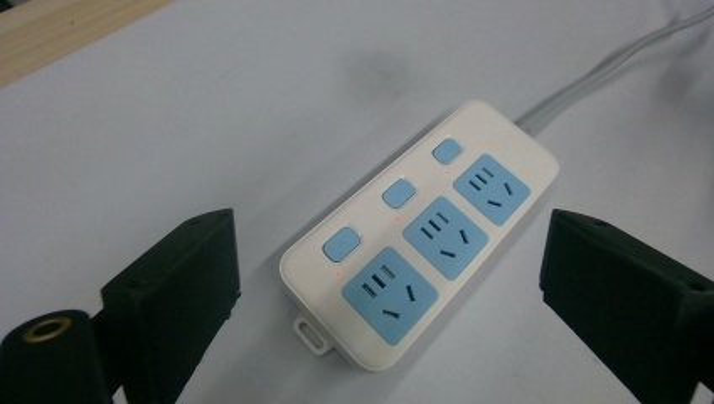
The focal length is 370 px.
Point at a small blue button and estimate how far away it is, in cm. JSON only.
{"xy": [342, 243], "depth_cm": 17.9}
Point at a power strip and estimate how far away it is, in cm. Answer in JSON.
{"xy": [376, 270], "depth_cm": 17.5}
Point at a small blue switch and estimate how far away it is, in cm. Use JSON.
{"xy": [447, 150], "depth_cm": 21.1}
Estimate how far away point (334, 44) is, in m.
0.28
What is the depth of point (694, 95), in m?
0.31
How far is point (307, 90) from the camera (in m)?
0.26
